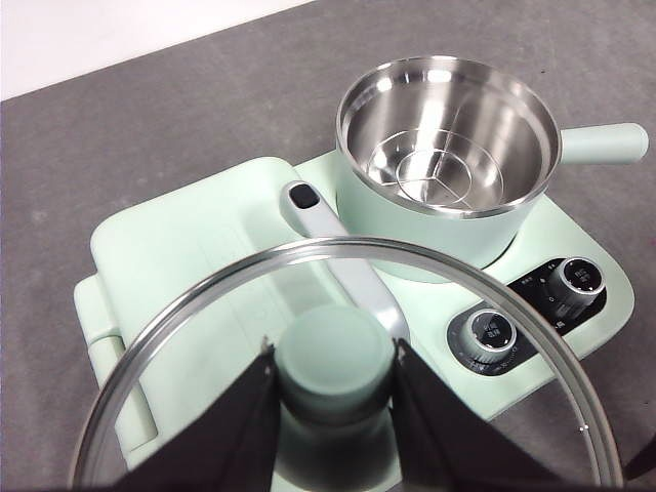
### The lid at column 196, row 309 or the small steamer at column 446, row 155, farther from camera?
small steamer

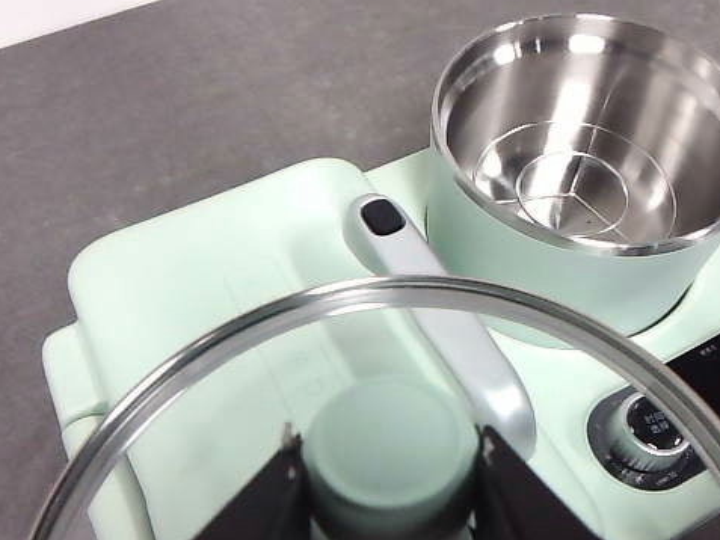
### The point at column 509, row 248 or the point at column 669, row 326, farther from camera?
point at column 669, row 326

